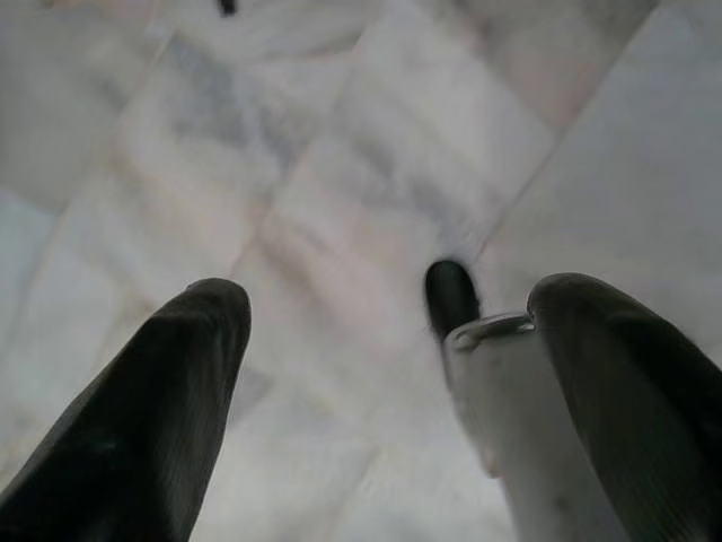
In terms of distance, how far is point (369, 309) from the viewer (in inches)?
25.34

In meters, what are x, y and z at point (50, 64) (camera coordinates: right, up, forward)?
(-0.504, 0.330, 0.735)

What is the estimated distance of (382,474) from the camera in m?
0.64

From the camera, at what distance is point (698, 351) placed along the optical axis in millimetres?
69

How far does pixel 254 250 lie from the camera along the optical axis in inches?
25.90

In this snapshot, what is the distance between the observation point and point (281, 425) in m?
0.66

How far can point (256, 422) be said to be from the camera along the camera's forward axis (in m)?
0.66

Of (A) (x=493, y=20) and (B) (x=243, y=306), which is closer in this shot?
(B) (x=243, y=306)

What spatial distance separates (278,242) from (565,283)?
58.4 cm

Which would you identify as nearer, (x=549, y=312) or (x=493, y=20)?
(x=549, y=312)

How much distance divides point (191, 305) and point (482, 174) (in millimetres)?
593

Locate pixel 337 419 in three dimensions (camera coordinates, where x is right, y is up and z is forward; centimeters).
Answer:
(-3.7, -21.1, 65.0)

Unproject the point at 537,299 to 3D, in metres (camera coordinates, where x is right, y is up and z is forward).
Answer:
(0.038, -0.007, 0.102)

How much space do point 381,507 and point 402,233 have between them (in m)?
0.39

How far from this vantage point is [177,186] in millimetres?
667

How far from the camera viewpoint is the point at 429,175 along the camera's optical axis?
63.3cm

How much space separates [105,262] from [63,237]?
8.2 centimetres

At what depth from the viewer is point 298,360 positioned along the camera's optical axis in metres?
0.66

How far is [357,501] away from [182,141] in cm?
57.4

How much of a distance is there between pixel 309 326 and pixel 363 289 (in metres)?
0.09

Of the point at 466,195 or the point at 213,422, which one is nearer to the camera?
the point at 213,422
